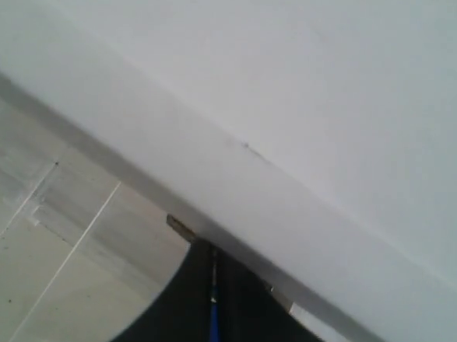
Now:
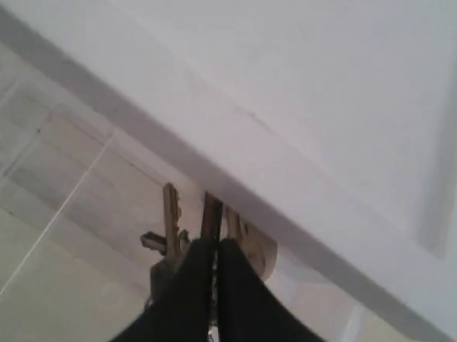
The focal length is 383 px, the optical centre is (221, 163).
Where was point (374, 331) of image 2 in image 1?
out of view
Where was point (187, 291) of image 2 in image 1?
on the gripper
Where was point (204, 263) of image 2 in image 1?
on the gripper
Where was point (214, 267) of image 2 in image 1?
on the gripper
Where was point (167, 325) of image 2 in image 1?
on the gripper
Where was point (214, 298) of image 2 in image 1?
on the gripper
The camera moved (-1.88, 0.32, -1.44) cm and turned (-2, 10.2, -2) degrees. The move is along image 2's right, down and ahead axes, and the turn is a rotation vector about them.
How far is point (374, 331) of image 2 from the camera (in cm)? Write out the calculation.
Match in image 1: out of view, so can't triangulate
Estimated depth ≈ 39.5 cm
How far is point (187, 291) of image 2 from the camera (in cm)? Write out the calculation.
Match in image 1: it moves with the camera, so can't triangulate
Estimated depth ≈ 8.5 cm
